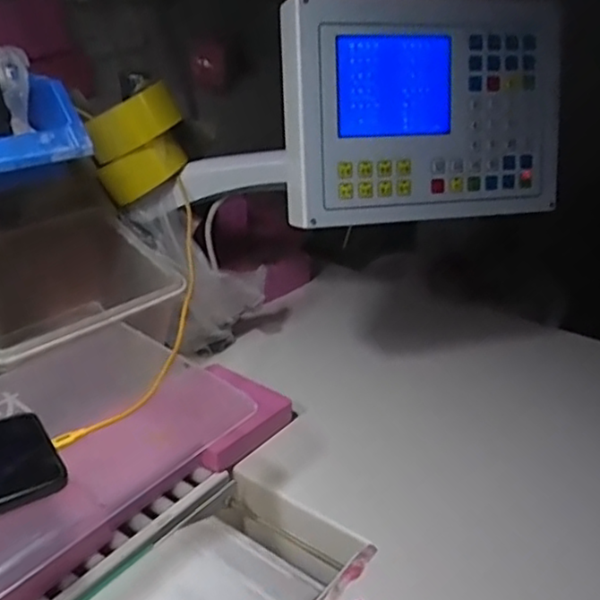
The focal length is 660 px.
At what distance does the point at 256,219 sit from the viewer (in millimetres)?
901

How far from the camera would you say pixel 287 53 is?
54.0 centimetres

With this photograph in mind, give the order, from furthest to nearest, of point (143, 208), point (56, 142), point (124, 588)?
point (143, 208) > point (56, 142) > point (124, 588)

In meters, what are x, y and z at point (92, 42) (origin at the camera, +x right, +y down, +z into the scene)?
(-0.304, -0.377, 0.960)

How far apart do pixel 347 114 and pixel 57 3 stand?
1.984 ft

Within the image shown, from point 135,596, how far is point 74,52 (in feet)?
2.559

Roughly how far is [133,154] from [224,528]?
0.372m

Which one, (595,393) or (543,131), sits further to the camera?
(595,393)

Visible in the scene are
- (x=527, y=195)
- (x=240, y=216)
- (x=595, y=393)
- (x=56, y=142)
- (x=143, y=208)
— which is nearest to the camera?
(x=56, y=142)

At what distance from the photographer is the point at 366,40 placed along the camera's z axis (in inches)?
20.55

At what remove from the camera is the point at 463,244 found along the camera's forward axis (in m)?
1.055

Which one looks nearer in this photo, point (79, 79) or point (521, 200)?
point (521, 200)

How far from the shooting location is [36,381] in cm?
51.7

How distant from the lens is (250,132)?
1.105 m

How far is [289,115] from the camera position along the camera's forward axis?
547mm

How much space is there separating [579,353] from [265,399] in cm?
38.7

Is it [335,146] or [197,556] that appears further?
[335,146]

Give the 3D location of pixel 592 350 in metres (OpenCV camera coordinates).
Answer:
(0.336, 0.058, 0.773)

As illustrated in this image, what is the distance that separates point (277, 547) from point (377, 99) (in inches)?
14.93

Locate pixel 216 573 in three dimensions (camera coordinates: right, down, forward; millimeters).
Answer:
(-59, 192, 468)

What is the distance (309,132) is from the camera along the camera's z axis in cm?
53.0

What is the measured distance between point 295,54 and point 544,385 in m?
0.508

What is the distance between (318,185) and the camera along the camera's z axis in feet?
1.769
